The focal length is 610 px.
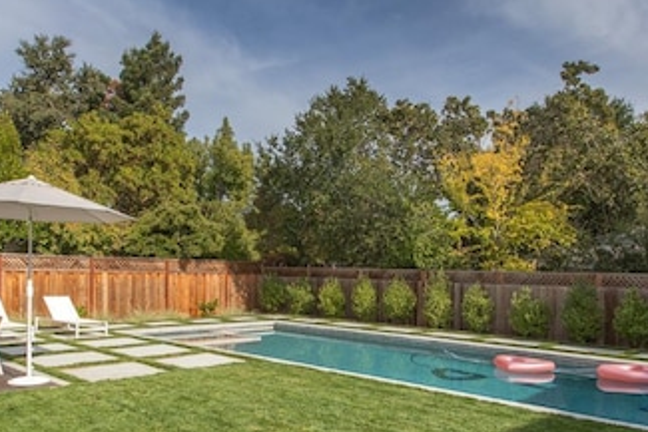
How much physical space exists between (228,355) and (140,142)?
1266cm

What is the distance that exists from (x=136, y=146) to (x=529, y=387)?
14.9 meters

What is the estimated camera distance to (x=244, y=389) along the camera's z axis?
6.43m

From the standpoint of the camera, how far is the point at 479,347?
11.3 meters

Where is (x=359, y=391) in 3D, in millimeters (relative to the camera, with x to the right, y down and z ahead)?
(387, 1937, 6565)

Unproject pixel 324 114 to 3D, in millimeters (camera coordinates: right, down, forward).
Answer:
(-32, -3272, 20230)

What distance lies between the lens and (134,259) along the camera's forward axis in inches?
625

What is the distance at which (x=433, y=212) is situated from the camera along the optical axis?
16407 mm

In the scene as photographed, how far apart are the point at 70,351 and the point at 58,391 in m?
3.06

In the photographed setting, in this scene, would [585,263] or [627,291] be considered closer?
[627,291]

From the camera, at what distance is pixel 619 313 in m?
11.8

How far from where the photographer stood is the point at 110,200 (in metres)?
19.0

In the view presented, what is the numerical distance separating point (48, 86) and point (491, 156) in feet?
71.4

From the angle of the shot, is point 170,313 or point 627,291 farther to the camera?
point 170,313

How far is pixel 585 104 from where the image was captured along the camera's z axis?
2398cm

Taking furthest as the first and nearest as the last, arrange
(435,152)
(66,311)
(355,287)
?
(435,152) > (355,287) > (66,311)

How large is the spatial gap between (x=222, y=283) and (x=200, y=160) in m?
6.40

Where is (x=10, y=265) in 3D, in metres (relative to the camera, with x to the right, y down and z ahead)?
(-7.02, 1.13, 13.34)

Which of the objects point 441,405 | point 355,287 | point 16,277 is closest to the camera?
point 441,405

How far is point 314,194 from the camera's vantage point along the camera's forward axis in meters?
18.1

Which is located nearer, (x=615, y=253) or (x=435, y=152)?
(x=615, y=253)

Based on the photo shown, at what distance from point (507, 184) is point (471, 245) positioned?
2075 millimetres

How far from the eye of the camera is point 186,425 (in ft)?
16.1
